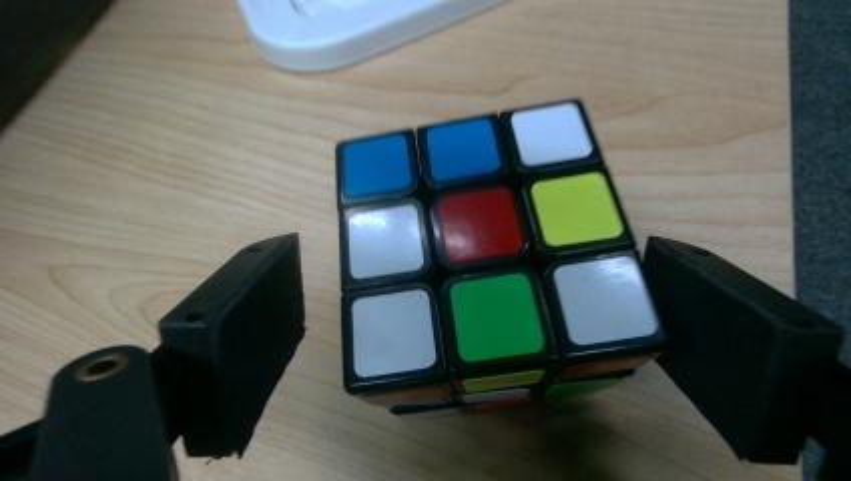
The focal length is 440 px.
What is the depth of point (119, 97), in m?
0.204
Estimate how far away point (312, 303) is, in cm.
14.4
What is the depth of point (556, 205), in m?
0.074
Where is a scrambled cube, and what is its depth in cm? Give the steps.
Pixel: (492, 261)
Edge pixels: (342, 284), (630, 235)
Span in pixels = √((630 − 342)² + (284 − 235)²) = 292 px
Physical span ≈ 4.7 cm
Depth = focal length × physical span / span in pixels = 440 × 4.7 / 292 = 7.1 cm
